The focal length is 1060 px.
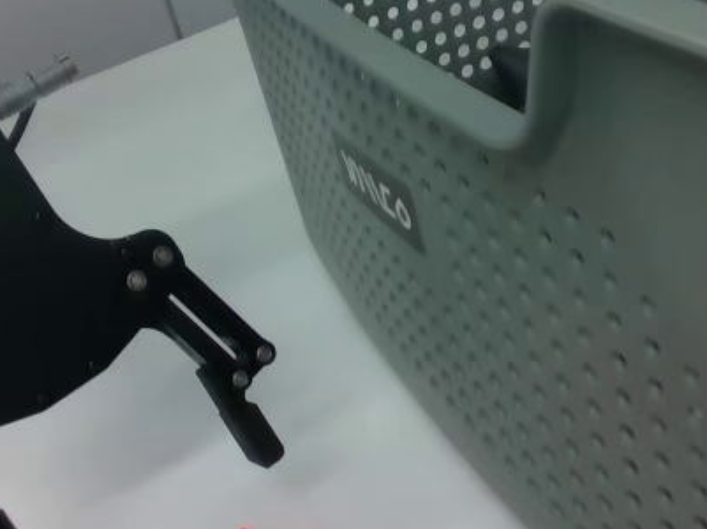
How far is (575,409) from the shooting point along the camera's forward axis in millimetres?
248

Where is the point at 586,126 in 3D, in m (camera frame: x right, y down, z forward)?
(0.041, -0.024, 0.187)

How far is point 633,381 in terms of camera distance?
21.8 centimetres

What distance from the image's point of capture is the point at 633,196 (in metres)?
0.19

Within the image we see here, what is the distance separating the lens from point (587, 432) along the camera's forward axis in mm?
247

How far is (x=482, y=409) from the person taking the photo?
0.30 m

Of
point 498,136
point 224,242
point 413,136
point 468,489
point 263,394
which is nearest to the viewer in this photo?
point 498,136

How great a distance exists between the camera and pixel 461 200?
251 millimetres

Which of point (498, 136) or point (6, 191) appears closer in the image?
point (498, 136)

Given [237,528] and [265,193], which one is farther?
[265,193]

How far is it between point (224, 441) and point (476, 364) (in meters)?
0.13

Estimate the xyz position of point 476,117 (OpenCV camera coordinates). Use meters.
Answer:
(0.025, -0.029, 0.214)

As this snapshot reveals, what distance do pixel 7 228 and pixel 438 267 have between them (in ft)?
0.38

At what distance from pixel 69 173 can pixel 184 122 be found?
0.232 ft

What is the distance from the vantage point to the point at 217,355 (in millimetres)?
318

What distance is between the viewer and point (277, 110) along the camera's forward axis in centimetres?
39.9

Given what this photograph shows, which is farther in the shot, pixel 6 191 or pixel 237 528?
pixel 237 528

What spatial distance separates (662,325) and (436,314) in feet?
0.36

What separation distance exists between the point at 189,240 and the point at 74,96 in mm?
217

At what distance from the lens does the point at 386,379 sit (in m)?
0.40

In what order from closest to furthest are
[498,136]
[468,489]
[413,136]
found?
1. [498,136]
2. [413,136]
3. [468,489]

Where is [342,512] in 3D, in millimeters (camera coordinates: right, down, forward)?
(-4, 81, 353)

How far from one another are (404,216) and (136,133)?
353 millimetres
